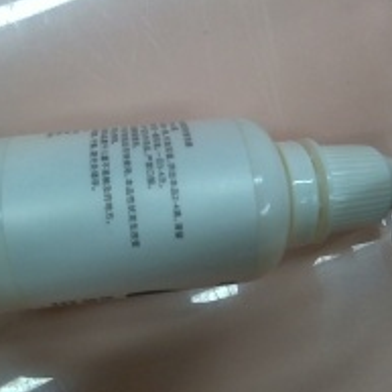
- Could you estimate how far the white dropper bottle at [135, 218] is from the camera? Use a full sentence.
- In this image, the depth of the white dropper bottle at [135, 218] is roughly 0.071 metres.
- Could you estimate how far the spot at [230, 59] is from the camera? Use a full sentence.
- In this image, the depth of the spot at [230, 59] is roughly 0.098 metres.
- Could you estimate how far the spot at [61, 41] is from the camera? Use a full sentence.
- In this image, the depth of the spot at [61, 41] is roughly 0.094 metres.
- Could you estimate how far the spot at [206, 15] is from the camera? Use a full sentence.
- In this image, the depth of the spot at [206, 15] is roughly 0.096 metres.
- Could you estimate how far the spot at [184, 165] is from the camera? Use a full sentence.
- In this image, the depth of the spot at [184, 165] is roughly 0.075 metres.
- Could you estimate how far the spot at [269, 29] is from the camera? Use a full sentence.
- In this image, the depth of the spot at [269, 29] is roughly 0.098 metres.
